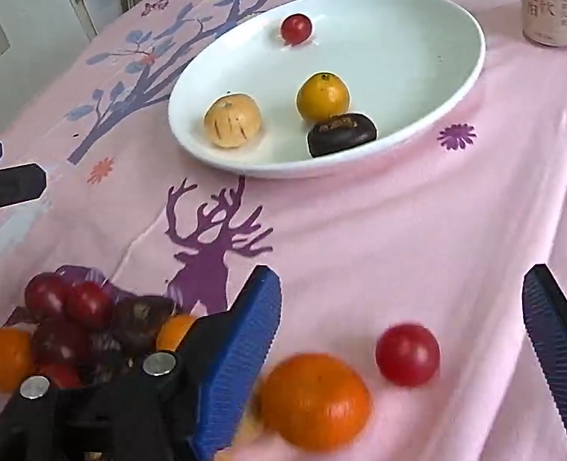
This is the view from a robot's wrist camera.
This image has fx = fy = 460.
<question>How far away does the spot at pixel 468,268 sit from the point where this was shot?</question>
<answer>Approx. 22.4 cm.</answer>
<question>depth check: the spot at pixel 293,384 vs the spot at pixel 551,11, which is farther</question>
<answer>The spot at pixel 551,11.</answer>
<question>Answer this for the image: the spot at pixel 199,288 closer to the camera than the spot at pixel 409,421?</question>
<answer>No.</answer>
<question>Find the depth of the spot at pixel 221,275.</question>
<answer>Approx. 27.8 cm.</answer>
<question>Could you check if the spot at pixel 289,125 is closer to the camera than 65 cm?</question>
<answer>Yes.</answer>
<question>How distant is the spot at pixel 409,421 from the spot at pixel 293,384?</question>
<answer>Approx. 5.5 cm.</answer>
